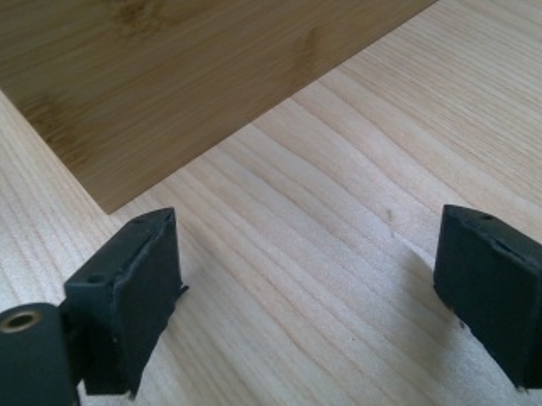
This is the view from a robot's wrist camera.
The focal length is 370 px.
(1) Between the surface at (437, 274) and the surface at (507, 244), which is at greater depth?
Solution: surface at (437, 274)
(2) Find the distance between the surface at (231, 305) and the camera. In cm, please. A rough figure will do. Leave out the unit.
Solution: 10
(3) Range to the surface at (390, 389)? In cm, please. A rough figure will do. Leave out the unit.
Solution: 9
(4) So how far away from us is the surface at (393, 207) in this picture? In cm, please. A rough figure will do. Leave out the unit.
Solution: 11
